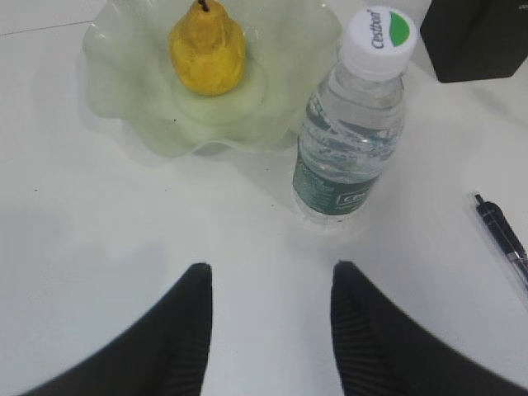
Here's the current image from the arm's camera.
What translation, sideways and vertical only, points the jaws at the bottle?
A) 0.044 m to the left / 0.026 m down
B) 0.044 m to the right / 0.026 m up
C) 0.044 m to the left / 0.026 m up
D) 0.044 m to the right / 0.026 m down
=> B
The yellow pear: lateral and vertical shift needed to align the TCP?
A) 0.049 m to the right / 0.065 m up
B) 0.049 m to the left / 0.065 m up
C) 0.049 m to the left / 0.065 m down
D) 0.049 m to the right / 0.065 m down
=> B
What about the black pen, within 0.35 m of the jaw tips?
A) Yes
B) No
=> A
